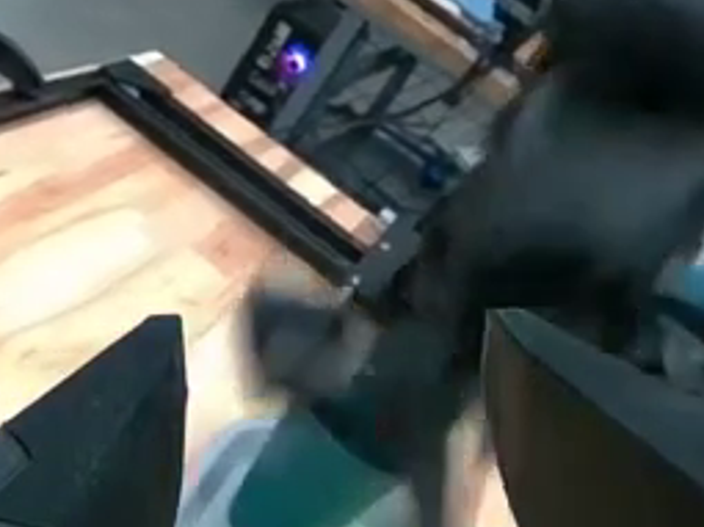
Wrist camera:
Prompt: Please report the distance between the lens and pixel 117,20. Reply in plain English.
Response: Pixel 117,20 lies at roughly 3257 millimetres from the camera.

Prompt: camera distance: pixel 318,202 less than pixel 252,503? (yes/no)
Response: No.

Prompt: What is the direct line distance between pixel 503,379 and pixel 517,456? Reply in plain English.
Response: The segment joining pixel 503,379 and pixel 517,456 has a length of 9 millimetres.

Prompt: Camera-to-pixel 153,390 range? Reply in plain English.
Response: Pixel 153,390 appears at a camera distance of 83 millimetres.

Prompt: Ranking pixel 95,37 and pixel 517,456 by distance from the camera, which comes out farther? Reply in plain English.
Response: In terms of distance to the camera, between pixel 95,37 and pixel 517,456 the larger belongs to pixel 95,37.

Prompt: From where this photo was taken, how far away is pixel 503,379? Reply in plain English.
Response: Looking through the camera, pixel 503,379 is about 103 millimetres away.

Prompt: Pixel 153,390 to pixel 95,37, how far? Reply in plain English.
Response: Measured point to point, pixel 153,390 and pixel 95,37 are 3195 millimetres apart.

